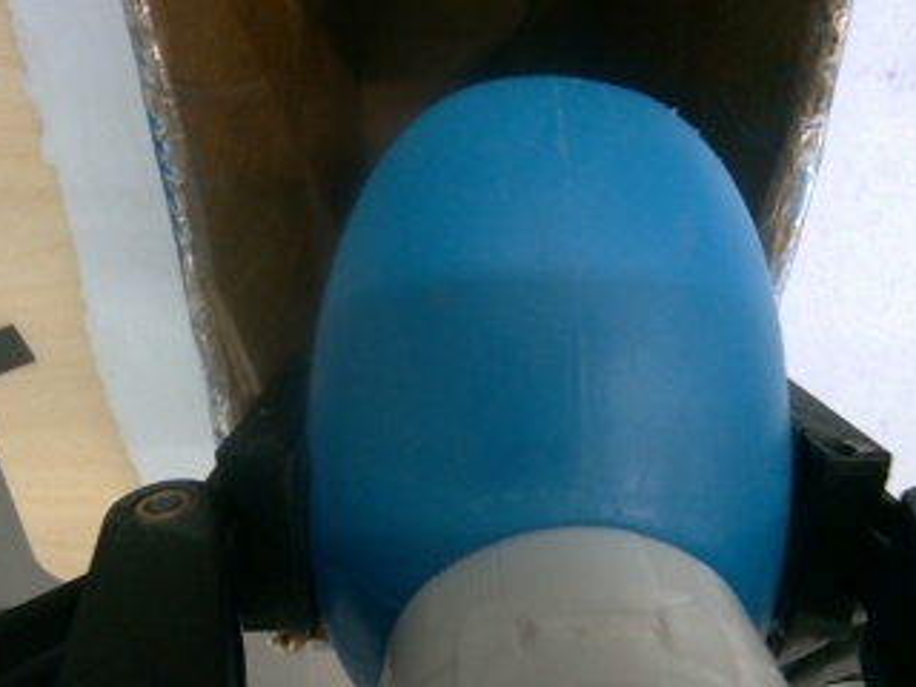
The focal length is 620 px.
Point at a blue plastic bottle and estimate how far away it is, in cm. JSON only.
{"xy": [551, 393], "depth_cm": 6.7}
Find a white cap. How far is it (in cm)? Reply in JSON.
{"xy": [533, 608], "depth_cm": 5.2}
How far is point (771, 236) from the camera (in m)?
0.089
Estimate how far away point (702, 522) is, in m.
0.067
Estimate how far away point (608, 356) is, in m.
0.068
